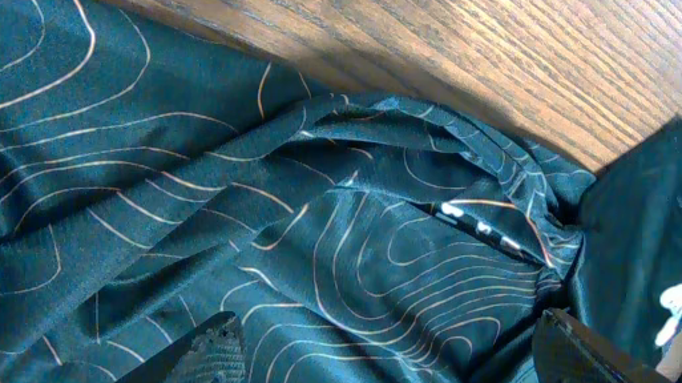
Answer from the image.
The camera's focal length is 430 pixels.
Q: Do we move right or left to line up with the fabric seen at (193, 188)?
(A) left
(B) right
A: (A)
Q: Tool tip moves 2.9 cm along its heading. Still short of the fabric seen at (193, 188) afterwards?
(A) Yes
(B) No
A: (A)
